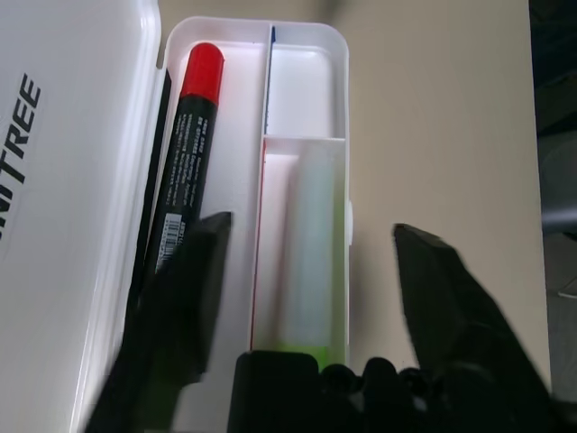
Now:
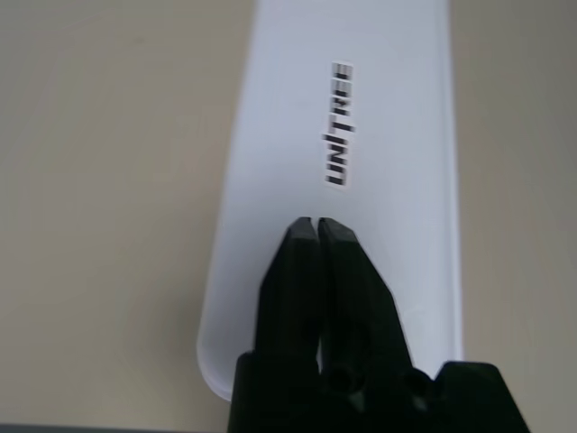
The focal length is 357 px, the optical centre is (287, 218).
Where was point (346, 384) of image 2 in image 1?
on the gripper
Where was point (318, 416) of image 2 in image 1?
on the gripper
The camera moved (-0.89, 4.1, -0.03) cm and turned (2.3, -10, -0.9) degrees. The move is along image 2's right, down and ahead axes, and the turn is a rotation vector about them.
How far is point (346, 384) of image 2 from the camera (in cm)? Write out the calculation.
In image 1: it moves with the camera, so can't triangulate
Depth ≈ 6.2 cm
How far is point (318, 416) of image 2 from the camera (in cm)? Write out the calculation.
In image 1: it moves with the camera, so can't triangulate
Depth ≈ 5.5 cm
